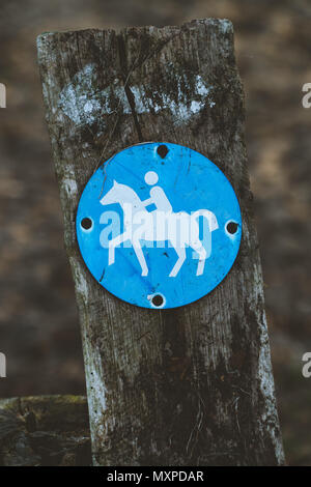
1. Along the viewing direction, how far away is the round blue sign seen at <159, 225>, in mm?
377 mm
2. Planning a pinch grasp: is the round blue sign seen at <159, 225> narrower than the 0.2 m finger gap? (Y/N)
Y
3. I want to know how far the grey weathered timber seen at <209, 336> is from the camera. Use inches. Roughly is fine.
15 in
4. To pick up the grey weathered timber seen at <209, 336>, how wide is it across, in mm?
102 mm
